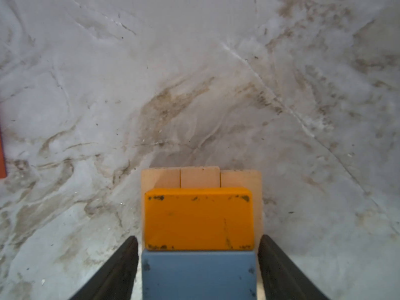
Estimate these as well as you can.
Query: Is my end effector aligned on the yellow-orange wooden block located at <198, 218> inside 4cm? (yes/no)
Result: yes
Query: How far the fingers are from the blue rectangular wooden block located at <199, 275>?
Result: Roughly 1.3cm.
